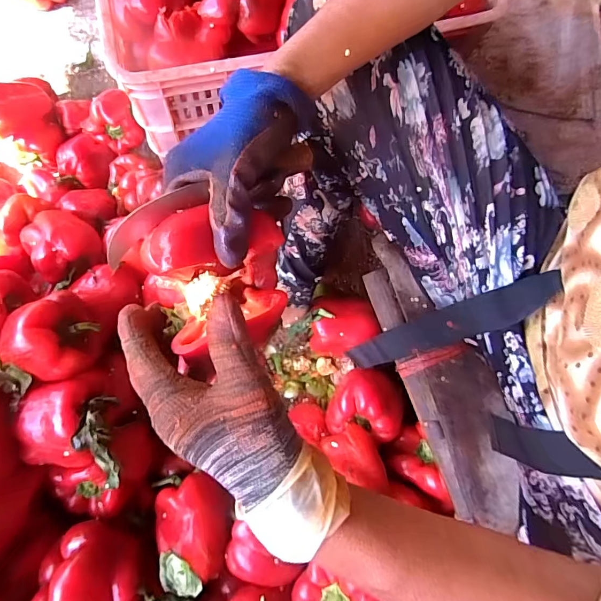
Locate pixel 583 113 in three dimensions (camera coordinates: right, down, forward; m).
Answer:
(0.557, -0.378, 0.805)

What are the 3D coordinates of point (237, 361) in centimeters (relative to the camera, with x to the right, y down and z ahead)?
(-3.7, 3.2, 23.7)

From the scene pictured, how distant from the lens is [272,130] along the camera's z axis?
0.856 ft

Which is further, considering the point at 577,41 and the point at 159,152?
the point at 577,41

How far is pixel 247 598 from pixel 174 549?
9.1 centimetres

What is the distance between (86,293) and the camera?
0.49 m

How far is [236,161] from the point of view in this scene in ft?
0.82

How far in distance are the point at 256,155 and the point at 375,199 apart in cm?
18.3

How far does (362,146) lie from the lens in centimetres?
36.9

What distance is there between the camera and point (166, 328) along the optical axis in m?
0.29

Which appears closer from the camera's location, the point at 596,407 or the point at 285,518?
the point at 285,518

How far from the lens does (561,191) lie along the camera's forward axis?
0.77 meters

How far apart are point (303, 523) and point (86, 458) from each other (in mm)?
327

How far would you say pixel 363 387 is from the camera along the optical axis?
56.1cm

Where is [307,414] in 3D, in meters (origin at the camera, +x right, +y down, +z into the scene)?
(0.006, 0.150, 0.605)

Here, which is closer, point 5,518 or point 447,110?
point 447,110

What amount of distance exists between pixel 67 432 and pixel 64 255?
0.22m

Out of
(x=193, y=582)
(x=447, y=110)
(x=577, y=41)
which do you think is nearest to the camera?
(x=447, y=110)

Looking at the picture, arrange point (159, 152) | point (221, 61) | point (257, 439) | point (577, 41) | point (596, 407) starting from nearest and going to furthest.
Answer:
1. point (257, 439)
2. point (596, 407)
3. point (221, 61)
4. point (159, 152)
5. point (577, 41)

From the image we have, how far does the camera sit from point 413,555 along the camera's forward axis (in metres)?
0.25

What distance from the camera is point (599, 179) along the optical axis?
289mm

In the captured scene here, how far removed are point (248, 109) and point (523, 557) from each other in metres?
0.32

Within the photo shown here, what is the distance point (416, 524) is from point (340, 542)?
5.3 centimetres
